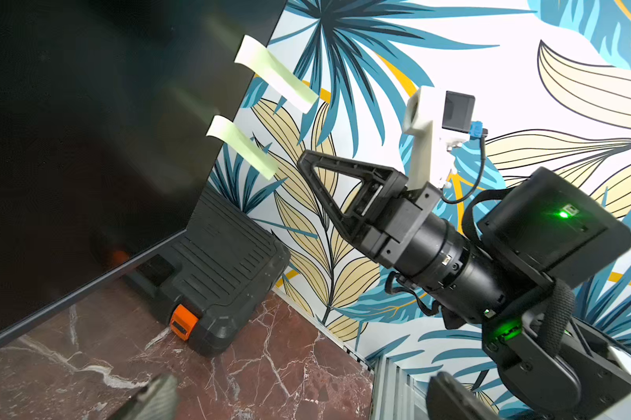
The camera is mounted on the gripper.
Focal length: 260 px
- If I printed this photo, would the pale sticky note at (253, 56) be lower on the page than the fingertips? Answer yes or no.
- No.
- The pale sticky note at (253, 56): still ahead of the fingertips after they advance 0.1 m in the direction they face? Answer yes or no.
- yes
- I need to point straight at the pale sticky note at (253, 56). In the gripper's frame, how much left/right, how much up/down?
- To center the pale sticky note at (253, 56) on the tool axis, the gripper moves 3.7 cm left and 11.1 cm up.
